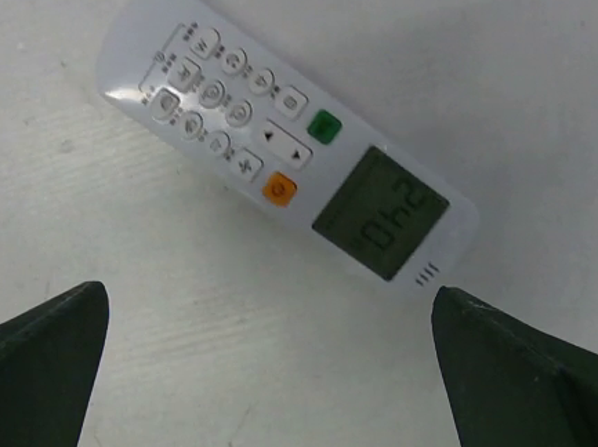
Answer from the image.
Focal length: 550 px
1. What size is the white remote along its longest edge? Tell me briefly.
The physical length of the white remote comes to roughly 145 mm.
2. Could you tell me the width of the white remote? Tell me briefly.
The white remote has a width of 44 mm.
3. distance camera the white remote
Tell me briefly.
The z-distance from the camera to the white remote is 180 mm.
